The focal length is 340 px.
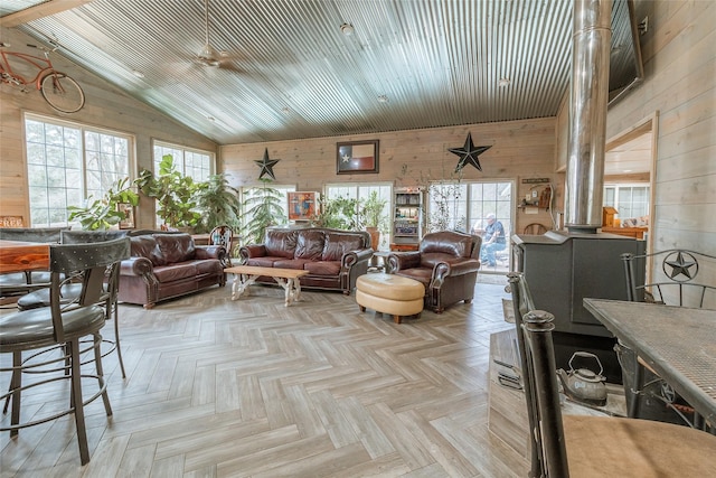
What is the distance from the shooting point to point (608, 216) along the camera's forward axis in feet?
16.9

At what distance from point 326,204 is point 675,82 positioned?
6302 mm

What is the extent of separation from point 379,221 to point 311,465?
247 inches

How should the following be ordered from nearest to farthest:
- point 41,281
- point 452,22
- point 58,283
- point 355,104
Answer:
point 58,283
point 41,281
point 452,22
point 355,104

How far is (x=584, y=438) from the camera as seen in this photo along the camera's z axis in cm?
101

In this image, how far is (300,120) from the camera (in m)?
7.34

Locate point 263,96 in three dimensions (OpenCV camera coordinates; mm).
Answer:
(-1810, -2720, 6578)

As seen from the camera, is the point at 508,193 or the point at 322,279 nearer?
the point at 322,279

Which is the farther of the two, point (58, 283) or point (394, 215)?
point (394, 215)

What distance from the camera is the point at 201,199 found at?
7906 millimetres

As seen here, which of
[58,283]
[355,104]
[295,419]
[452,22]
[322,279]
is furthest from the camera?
[355,104]

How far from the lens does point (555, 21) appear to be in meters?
4.01

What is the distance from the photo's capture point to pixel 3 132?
5.09m

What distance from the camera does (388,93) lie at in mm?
6000

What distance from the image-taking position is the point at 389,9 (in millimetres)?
4137

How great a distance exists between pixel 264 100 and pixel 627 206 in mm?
8770

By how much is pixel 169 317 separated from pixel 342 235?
281cm

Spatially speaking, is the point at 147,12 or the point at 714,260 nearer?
the point at 714,260

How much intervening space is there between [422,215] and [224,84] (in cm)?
457

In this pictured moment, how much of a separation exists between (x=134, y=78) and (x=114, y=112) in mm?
845

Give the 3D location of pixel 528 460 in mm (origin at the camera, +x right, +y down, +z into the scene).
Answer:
(827, 1073, 1665)

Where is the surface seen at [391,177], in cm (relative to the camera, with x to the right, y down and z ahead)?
(72, -135, 752)

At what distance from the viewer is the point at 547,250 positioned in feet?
7.95
